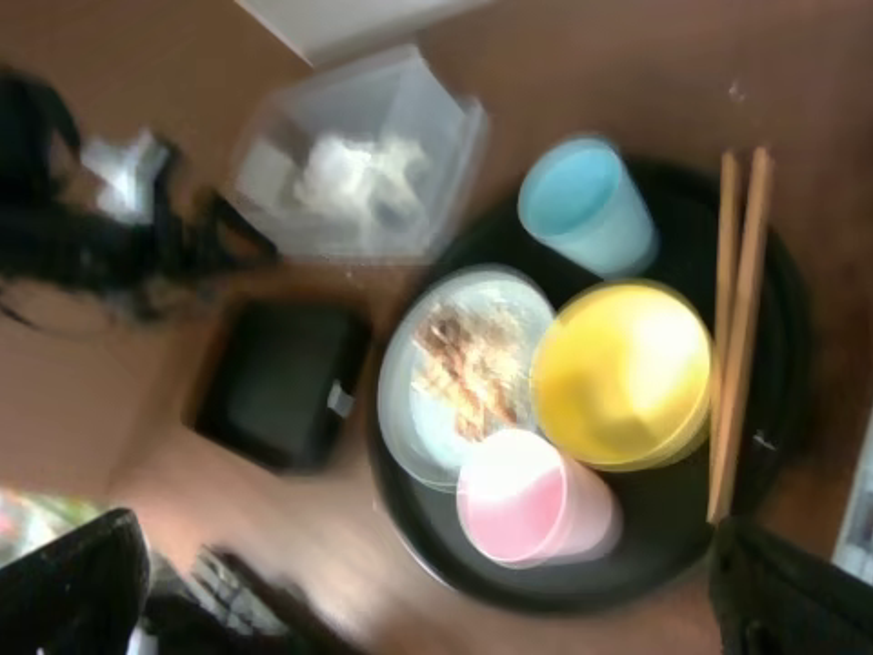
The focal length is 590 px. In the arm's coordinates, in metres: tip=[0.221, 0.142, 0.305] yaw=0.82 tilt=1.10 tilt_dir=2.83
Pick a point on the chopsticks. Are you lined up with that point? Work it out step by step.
Chopsticks: at (735, 328)
Going straight down, the gripper lands at: (813, 622)
Gap right in the image ~ 0.006 m, after correcting for the viewing angle (in raw pixels, the point is left of the landing spot)
Gap up in the image ~ 0.162 m
Image right, in the arm's axes = (cos(yaw), sin(yaw)) = (cos(0.82), sin(0.82)) = (0.682, 0.731)
Image up, in the arm's axes = (-sin(yaw), cos(yaw)) = (-0.731, 0.682)
Move = gap right * image right + gap up * image up = 0.006 * (0.682, 0.731) + 0.162 * (-0.731, 0.682) = (-0.114, 0.115) m
Target = tip + move = (0.221, 0.142) + (-0.114, 0.115) = (0.107, 0.257) m
Length of the move = sqrt((-0.114)**2 + 0.115**2) = 0.162 m
Lined up (within 0.02 m)? 0.162 >= 0.02, so no
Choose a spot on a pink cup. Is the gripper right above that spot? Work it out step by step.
Pink cup: at (530, 501)
Going straight down, the gripper lands at: (813, 622)
Gap right in the image ~ -0.116 m
Gap up in the image ~ 0.066 m
Image right, in the arm's axes = (cos(yaw), sin(yaw)) = (cos(0.82), sin(0.82)) = (0.682, 0.731)
Image up, in the arm's axes = (-sin(yaw), cos(yaw)) = (-0.731, 0.682)
Move = gap right * image right + gap up * image up = -0.116 * (0.682, 0.731) + 0.066 * (-0.731, 0.682) = (-0.127, -0.040) m
Target = tip + move = (0.221, 0.142) + (-0.127, -0.040) = (0.094, 0.102) m
Length of the move = sqrt((-0.127)**2 + (-0.040)**2) = 0.133 m
Lined up (within 0.02 m)? 0.133 >= 0.02, so no
